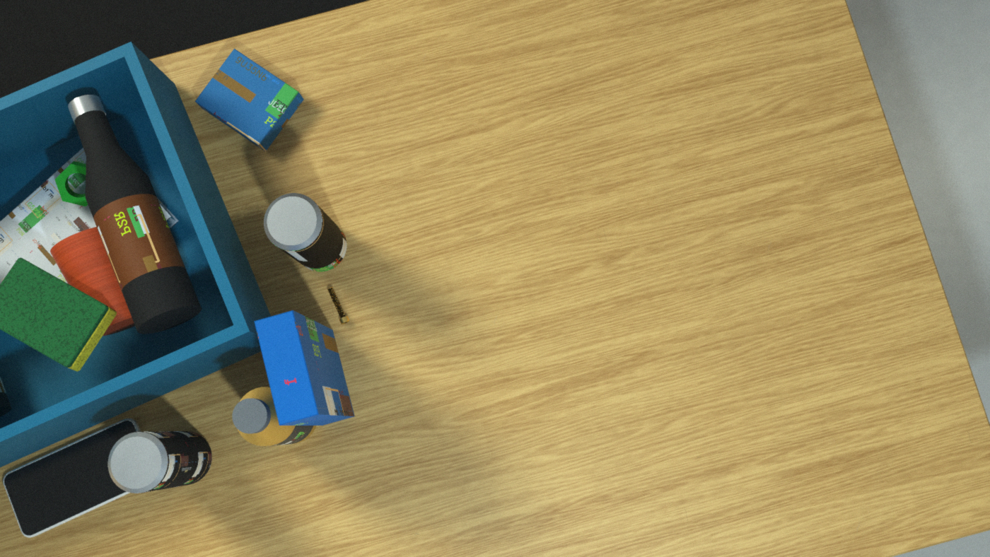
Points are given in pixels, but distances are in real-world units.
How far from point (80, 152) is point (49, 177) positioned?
0.04 metres

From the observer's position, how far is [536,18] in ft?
3.52

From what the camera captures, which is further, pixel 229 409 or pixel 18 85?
pixel 18 85

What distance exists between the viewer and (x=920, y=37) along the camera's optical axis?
68.31 inches

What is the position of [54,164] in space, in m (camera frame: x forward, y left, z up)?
(1.063, 0.461, 0.120)

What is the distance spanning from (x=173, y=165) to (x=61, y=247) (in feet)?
0.44

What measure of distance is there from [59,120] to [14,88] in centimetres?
74.5

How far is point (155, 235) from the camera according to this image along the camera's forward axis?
3.034ft

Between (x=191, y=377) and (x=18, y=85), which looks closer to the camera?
(x=191, y=377)

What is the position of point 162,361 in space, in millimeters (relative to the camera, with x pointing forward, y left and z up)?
(911, 298, -75)

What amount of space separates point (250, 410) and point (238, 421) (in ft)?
0.04

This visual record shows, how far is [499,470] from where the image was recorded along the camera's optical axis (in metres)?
1.00

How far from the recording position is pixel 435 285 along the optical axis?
1.03m

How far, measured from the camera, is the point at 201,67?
1.08 m

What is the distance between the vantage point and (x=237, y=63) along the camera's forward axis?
1047mm

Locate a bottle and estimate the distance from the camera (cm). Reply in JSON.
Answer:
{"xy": [132, 226], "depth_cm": 91.9}

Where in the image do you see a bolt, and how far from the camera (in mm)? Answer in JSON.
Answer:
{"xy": [338, 307], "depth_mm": 1027}

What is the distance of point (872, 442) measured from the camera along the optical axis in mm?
997

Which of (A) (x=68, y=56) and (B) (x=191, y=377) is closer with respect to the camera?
(B) (x=191, y=377)
